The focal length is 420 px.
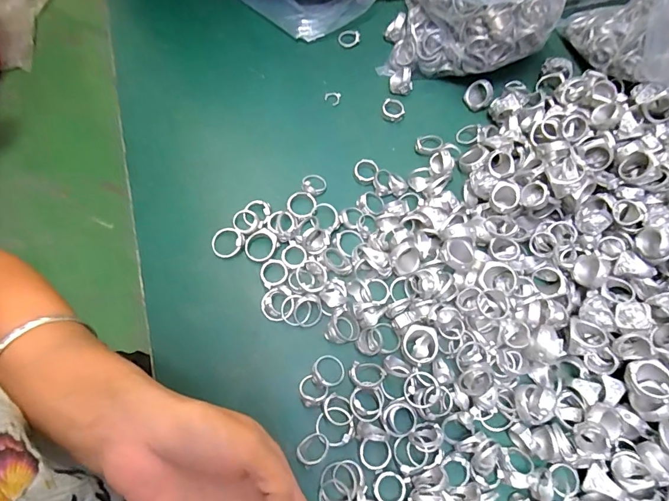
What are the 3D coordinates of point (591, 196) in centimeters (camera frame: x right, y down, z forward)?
(21.1, -4.4, 34.4)

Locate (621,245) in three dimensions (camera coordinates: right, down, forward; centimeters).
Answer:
(23.5, -0.4, 34.4)

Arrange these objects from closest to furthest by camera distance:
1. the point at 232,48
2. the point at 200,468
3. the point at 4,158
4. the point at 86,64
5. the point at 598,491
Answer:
the point at 200,468 < the point at 598,491 < the point at 232,48 < the point at 4,158 < the point at 86,64

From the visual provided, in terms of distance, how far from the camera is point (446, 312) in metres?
0.312

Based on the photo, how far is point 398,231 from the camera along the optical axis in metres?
0.337

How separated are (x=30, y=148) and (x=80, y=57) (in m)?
0.340

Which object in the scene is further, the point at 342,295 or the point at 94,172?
the point at 94,172

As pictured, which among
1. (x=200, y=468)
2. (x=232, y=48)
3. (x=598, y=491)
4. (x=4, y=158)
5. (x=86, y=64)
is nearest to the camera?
(x=200, y=468)

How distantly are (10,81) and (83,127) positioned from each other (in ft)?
0.694

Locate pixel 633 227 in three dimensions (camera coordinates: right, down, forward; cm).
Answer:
(23.8, -1.8, 33.5)

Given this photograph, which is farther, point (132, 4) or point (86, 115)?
point (86, 115)

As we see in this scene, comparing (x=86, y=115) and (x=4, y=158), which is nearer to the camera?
(x=4, y=158)

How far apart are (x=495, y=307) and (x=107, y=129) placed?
1398mm

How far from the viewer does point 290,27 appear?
16.92 inches

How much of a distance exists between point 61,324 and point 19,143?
1238 mm

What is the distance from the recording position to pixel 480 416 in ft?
0.984

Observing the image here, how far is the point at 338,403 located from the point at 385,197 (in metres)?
0.176

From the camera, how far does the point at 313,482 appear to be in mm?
278

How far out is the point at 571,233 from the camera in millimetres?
339

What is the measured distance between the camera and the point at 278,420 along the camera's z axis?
29.5 centimetres

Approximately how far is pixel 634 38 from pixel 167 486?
0.522 metres

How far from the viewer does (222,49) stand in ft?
1.376

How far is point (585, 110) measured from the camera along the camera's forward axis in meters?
0.366
